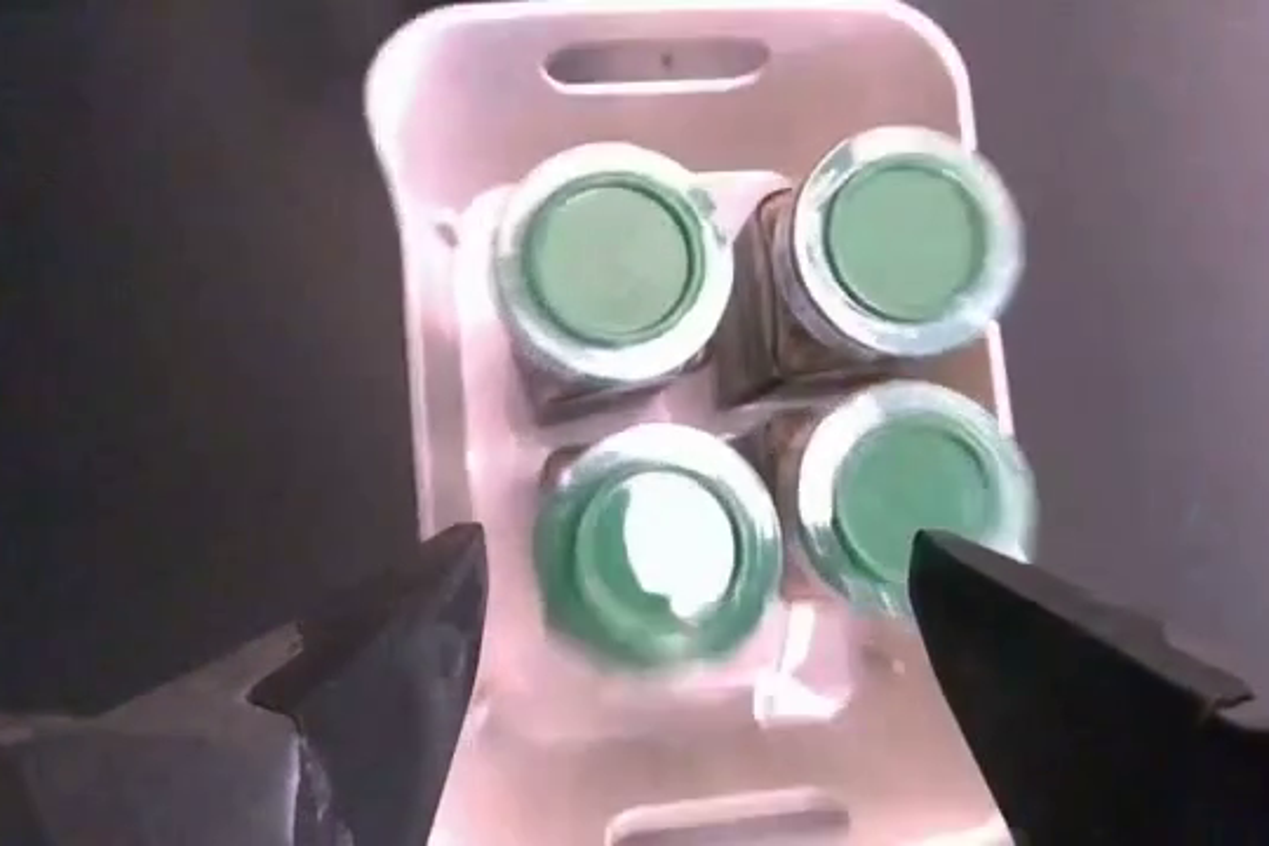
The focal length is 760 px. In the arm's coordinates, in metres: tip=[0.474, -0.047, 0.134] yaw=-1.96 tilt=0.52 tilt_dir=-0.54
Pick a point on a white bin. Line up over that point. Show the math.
White bin: at (647, 59)
Where the gripper would land: (679, 554)
Offset right in the image ≈ -0.002 m
Offset up in the image ≈ 0.117 m
Image right, in the arm's axes = (cos(yaw), sin(yaw)) = (cos(-1.96), sin(-1.96)) = (-0.379, -0.925)
Image up, in the arm's axes = (-sin(yaw), cos(yaw)) = (0.925, -0.379)
Move = offset right · image right + offset up · image up = -0.002 · (-0.379, -0.925) + 0.117 · (0.925, -0.379) = (0.109, -0.042) m
Goal = tip + move = (0.474, -0.047) + (0.109, -0.042) = (0.583, -0.089) m
Distance to move = √(0.109² + (-0.042)²) = 0.117 m
Lined up before the move (within 0.02 m)? 0.117 ≥ 0.02, so no
